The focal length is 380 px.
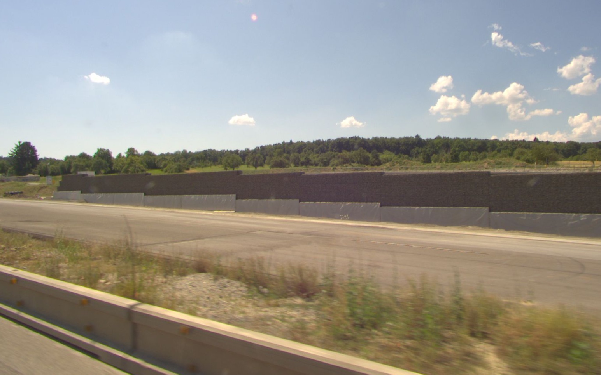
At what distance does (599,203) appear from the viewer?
26924 millimetres

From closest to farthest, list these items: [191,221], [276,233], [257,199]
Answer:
[276,233], [191,221], [257,199]

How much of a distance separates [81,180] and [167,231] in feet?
189

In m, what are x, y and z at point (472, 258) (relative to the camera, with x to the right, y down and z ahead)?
(8.09, 3.24, 17.61)

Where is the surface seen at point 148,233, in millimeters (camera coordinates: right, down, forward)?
(-9847, 2837, 25523)

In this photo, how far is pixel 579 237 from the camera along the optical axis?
27.4m

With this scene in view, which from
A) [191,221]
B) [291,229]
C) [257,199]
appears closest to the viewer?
[291,229]

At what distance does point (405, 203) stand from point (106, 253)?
91.9ft

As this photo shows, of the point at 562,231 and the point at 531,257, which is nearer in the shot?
the point at 531,257

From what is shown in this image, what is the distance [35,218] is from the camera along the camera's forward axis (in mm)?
34708

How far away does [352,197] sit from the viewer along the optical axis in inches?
1552

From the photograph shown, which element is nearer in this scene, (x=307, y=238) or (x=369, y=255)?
(x=369, y=255)

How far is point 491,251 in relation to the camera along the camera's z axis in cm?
1981

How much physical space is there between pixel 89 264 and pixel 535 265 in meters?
17.1

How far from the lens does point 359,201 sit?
38.9 meters

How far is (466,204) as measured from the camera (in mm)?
32600

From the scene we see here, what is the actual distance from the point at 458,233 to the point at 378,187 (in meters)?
11.1

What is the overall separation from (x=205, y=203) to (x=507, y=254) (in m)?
41.0

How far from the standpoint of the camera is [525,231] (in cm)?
2960

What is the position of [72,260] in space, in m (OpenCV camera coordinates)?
(-6.87, 2.13, 12.08)

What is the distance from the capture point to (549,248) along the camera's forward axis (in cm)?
2128

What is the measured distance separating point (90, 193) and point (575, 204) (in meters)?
72.9

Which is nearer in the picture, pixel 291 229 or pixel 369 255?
pixel 369 255
